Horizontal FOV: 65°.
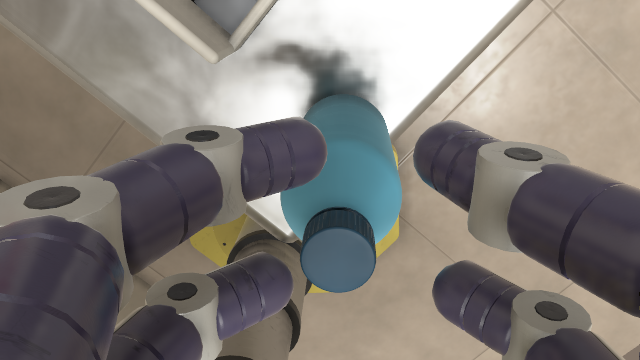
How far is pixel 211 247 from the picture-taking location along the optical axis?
1373mm

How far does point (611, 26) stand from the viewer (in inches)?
45.39

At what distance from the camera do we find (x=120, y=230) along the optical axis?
0.120m

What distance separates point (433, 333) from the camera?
149.2 centimetres

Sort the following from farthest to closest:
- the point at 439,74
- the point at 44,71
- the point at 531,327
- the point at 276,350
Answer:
the point at 44,71 → the point at 276,350 → the point at 439,74 → the point at 531,327

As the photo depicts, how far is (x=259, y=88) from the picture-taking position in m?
0.390

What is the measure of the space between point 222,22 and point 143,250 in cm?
27.5

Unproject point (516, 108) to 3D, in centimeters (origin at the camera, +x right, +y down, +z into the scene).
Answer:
(47.8, -17.4, 123.4)

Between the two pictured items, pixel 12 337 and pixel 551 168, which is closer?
pixel 12 337

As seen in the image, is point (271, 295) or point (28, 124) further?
point (28, 124)

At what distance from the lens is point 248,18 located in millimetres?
340

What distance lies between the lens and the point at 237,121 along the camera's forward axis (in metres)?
0.401

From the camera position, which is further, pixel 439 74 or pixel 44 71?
pixel 44 71

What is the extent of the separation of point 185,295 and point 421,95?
262mm

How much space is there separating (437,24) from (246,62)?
14.3 centimetres

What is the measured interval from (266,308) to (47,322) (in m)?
0.123

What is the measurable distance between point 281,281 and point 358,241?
0.039 m

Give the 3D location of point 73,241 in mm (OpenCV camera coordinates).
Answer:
(-49, 12, 100)

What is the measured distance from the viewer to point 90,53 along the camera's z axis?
1.271 feet

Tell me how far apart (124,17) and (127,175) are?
0.290 m

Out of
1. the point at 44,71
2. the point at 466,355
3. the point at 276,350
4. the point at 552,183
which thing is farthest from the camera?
the point at 466,355

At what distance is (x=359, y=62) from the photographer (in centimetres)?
37.9

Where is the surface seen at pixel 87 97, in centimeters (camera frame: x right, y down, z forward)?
(-58.9, -20.9, 128.4)
